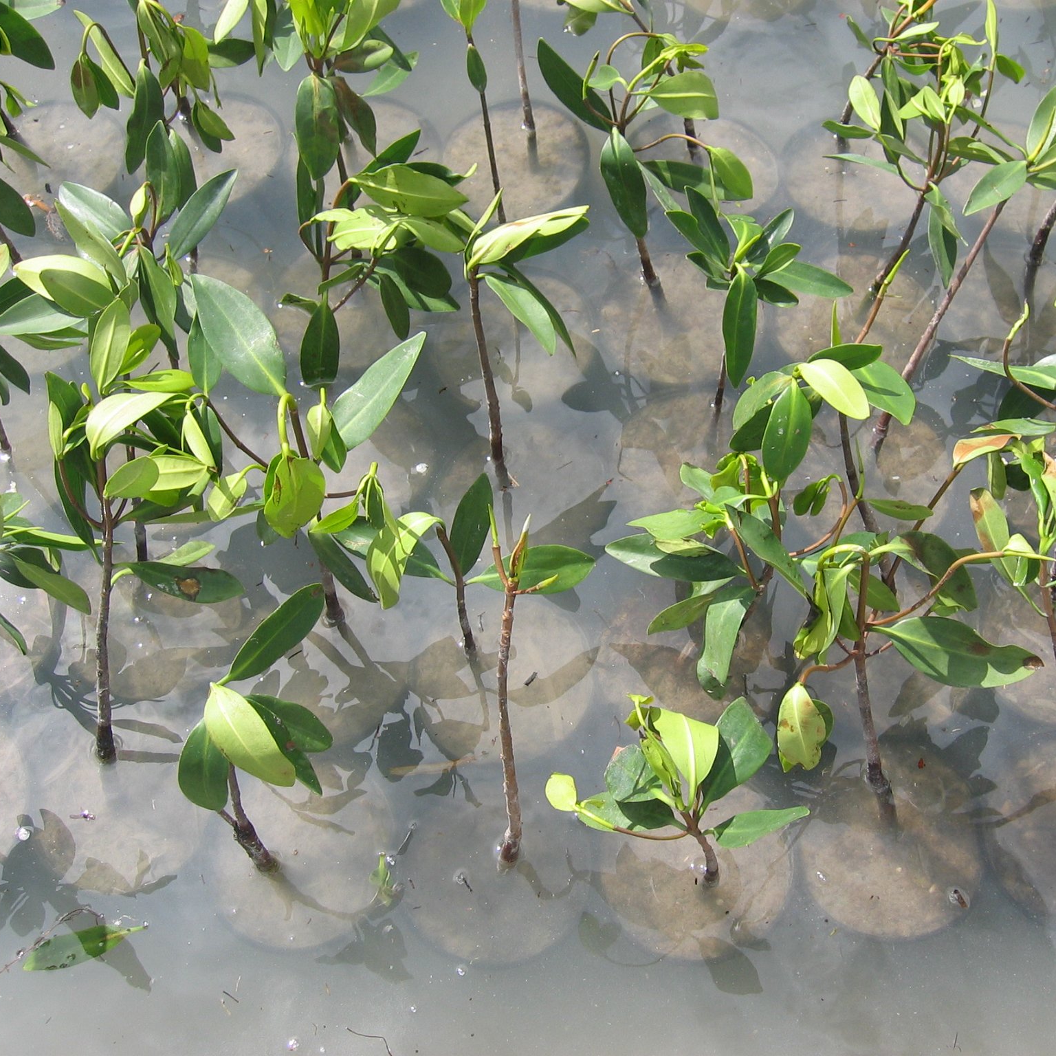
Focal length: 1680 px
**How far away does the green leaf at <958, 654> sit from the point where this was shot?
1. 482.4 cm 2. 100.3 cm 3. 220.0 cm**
2.

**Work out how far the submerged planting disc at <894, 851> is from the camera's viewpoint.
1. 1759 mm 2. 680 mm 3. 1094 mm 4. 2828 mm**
3.

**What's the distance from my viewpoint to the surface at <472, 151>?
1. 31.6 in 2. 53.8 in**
2.

